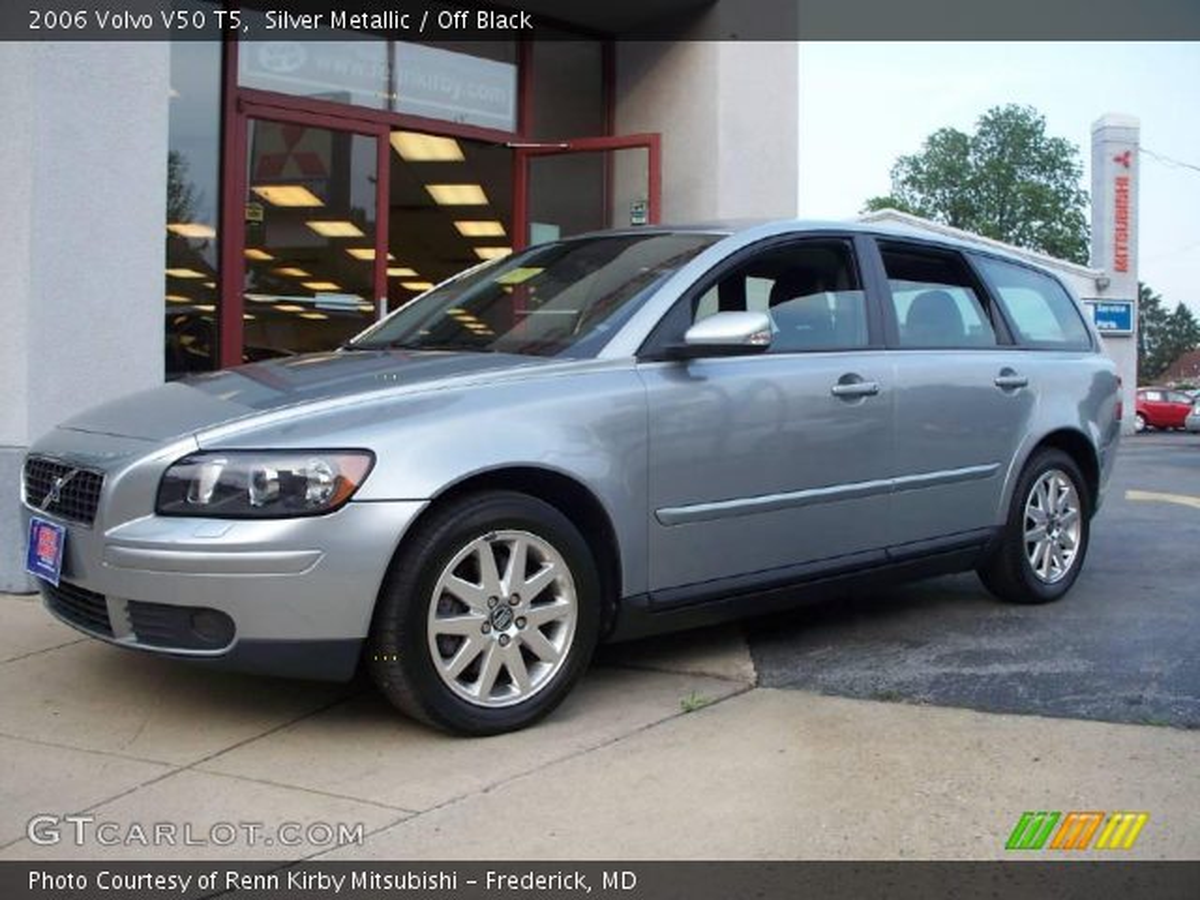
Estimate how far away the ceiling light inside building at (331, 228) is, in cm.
849.2
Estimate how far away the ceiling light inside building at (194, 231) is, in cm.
775.0
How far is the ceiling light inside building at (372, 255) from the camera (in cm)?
858.6
